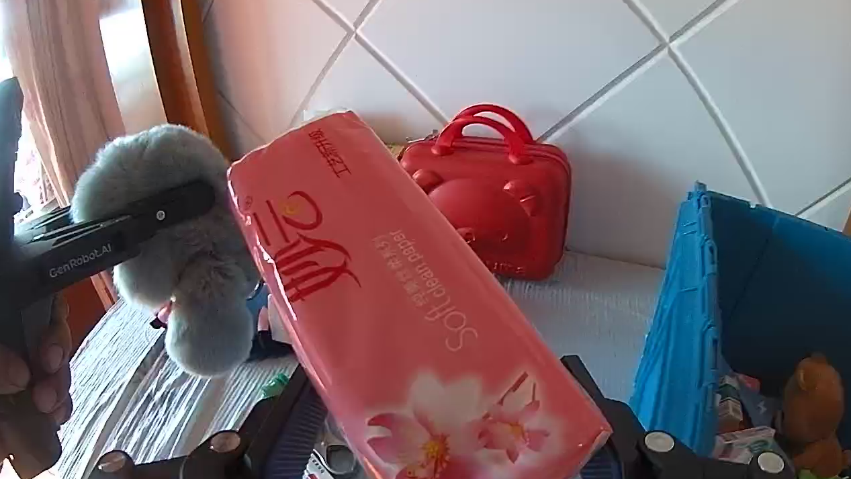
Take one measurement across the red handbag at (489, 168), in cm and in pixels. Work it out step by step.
Real size: about 30.1 cm
Edge pixels: (450, 122), (563, 254)
Size in the image = sqrt((563 - 450)^2 + (254 - 122)^2) = 174 px
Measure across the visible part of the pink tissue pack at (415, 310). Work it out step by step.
Real size: about 5.0 cm
Edge pixels: (316, 388), (480, 261)
Size in the image = sqrt((480 - 316)^2 + (388 - 261)^2) = 207 px
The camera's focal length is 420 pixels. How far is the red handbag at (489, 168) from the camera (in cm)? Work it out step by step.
Depth = focal length * real size / size in the image = 420 * 30.1 / 174 = 72.7 cm
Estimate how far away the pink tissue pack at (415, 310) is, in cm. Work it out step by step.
Depth = focal length * real size / size in the image = 420 * 5.0 / 207 = 10.1 cm
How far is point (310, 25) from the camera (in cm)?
78.2
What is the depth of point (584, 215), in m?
0.806
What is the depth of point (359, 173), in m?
0.117
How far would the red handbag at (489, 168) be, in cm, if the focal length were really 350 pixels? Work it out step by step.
Depth = focal length * real size / size in the image = 350 * 30.1 / 174 = 60.5 cm
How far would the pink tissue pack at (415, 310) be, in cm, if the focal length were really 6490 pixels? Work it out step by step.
Depth = focal length * real size / size in the image = 6490 * 5.0 / 207 = 156.8 cm
